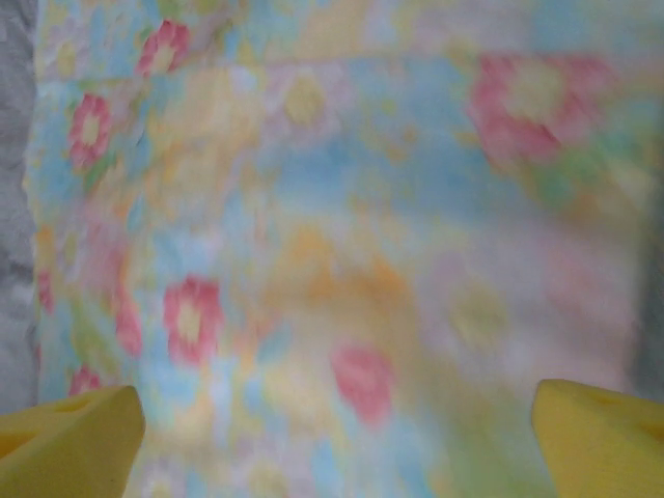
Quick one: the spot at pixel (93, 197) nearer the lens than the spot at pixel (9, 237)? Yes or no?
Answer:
Yes.
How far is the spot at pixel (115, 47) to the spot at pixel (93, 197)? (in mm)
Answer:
96
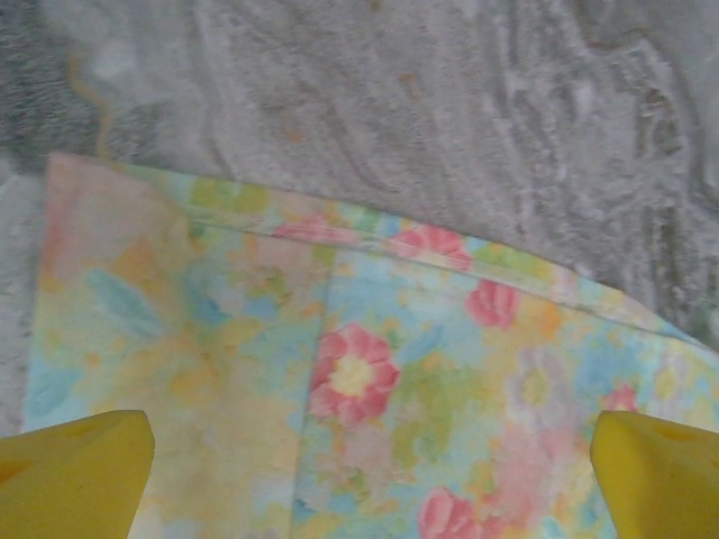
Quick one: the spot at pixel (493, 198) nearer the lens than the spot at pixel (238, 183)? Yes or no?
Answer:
No.
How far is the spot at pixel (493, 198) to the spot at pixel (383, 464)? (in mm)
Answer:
144
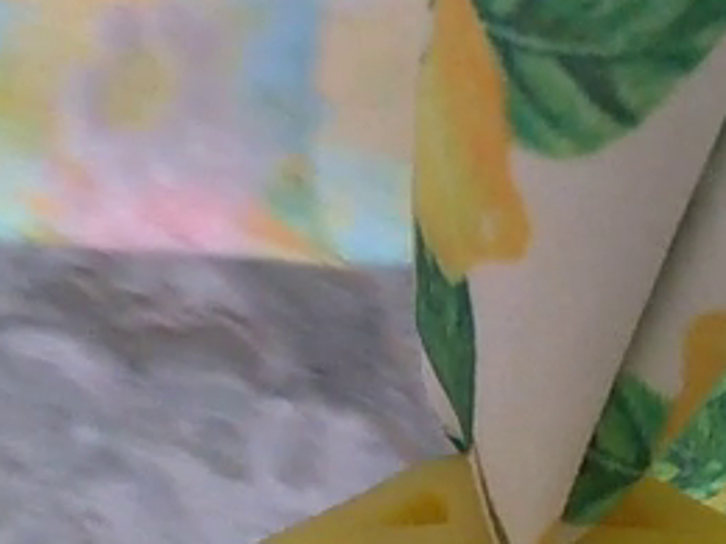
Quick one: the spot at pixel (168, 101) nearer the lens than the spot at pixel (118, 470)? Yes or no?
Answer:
Yes.
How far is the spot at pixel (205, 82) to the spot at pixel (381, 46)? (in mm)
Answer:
46
